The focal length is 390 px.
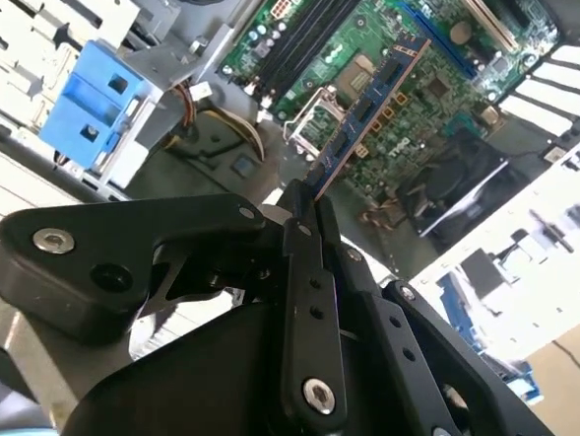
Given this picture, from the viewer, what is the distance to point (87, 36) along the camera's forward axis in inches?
9.85

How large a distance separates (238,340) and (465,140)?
0.340 m

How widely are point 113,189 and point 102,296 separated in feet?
0.843

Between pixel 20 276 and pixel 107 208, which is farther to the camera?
pixel 107 208

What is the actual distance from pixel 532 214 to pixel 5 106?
548 millimetres

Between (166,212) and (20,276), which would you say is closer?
(20,276)

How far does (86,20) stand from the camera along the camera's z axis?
0.245 meters

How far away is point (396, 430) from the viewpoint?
67 millimetres

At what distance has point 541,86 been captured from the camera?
368mm

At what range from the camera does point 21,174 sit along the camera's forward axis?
0.928ft

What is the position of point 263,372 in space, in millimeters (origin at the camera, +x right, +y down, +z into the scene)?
(-5, 28, 71)

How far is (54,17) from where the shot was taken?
243 mm

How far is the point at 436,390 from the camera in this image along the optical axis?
0.246 feet

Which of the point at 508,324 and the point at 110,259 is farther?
the point at 508,324

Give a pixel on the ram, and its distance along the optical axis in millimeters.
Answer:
(371, 99), 145 millimeters

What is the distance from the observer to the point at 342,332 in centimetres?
9.0

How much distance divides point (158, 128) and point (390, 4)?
9.66 inches

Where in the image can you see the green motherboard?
[441, 79]

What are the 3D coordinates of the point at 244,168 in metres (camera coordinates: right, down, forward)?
(-0.053, -0.058, 0.455)
